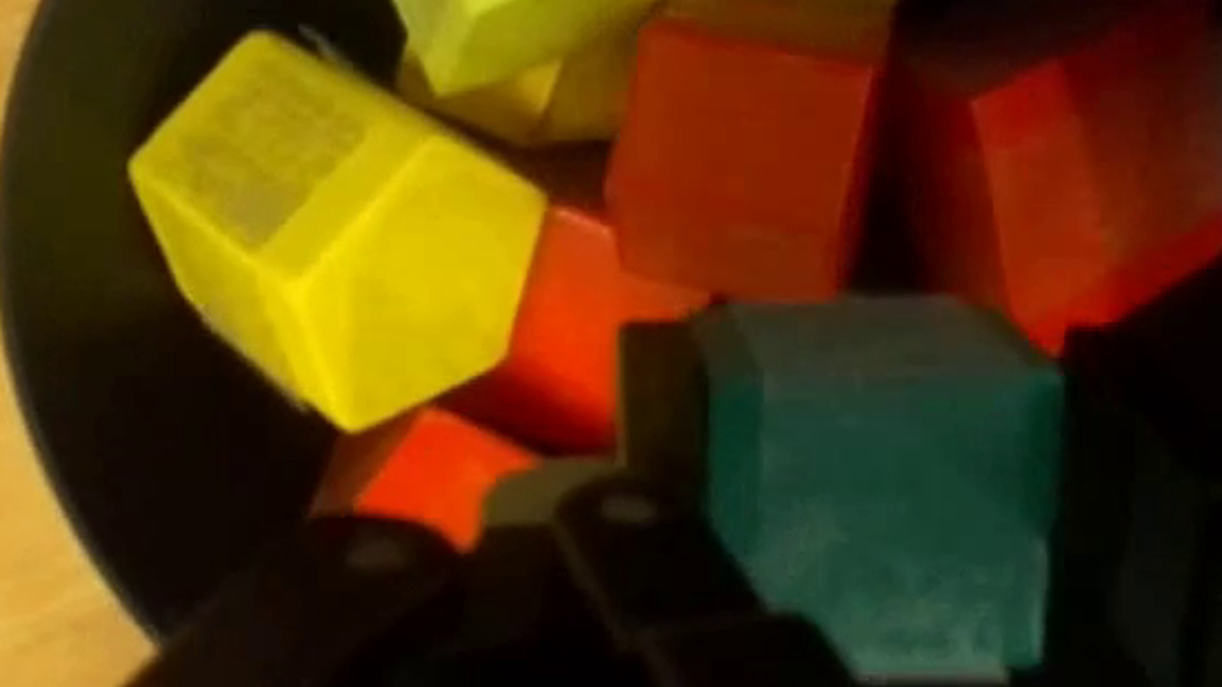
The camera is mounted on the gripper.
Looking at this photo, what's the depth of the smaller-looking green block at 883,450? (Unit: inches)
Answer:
Roughly 5.9 in.
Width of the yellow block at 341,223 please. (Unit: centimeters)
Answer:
Looks like 5.2 cm.
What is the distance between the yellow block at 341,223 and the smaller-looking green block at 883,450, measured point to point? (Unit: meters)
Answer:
Around 0.073 m.
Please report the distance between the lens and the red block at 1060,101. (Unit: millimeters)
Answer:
I'd say 197 mm.
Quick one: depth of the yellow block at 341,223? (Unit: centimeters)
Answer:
Roughly 19.1 cm from the viewpoint.
